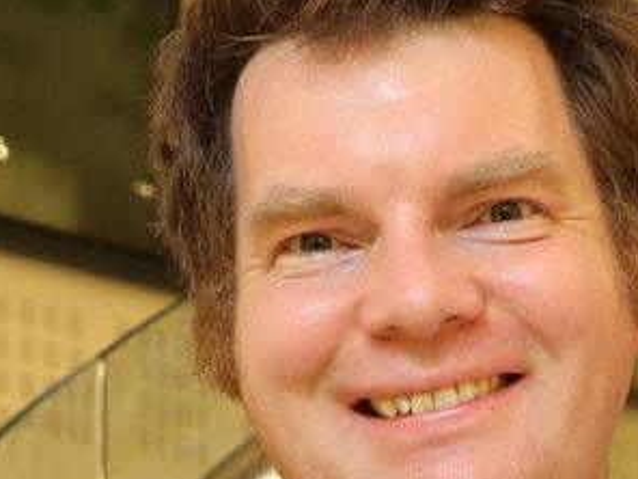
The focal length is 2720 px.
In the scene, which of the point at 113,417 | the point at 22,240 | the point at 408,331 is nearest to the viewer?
the point at 408,331

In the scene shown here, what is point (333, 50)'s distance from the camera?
5.88ft

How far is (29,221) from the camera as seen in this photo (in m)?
8.79

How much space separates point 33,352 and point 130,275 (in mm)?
563

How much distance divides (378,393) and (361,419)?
3 centimetres

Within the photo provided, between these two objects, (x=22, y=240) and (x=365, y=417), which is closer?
(x=365, y=417)

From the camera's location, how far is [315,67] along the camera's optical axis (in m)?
1.79

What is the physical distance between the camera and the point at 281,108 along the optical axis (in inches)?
70.7

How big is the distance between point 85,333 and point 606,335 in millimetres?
7121

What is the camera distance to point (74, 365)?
28.5ft

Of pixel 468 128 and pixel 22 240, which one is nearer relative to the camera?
pixel 468 128

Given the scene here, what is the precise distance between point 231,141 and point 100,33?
24.7 feet

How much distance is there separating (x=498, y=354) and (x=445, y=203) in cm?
10

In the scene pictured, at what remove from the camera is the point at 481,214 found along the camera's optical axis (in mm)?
1763

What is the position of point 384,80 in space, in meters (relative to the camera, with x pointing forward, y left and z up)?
(1.76, -0.04, 0.10)

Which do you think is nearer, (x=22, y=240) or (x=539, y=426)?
(x=539, y=426)

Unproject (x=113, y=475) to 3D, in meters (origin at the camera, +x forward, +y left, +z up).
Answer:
(6.52, 0.50, -0.57)

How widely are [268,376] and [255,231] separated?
3.8 inches

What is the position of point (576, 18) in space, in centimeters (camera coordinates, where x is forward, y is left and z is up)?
(190, -18, 15)

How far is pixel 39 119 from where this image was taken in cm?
902

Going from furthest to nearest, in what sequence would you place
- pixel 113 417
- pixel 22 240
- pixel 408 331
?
pixel 22 240 → pixel 113 417 → pixel 408 331

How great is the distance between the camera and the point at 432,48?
1789 millimetres

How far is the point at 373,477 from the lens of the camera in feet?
5.77
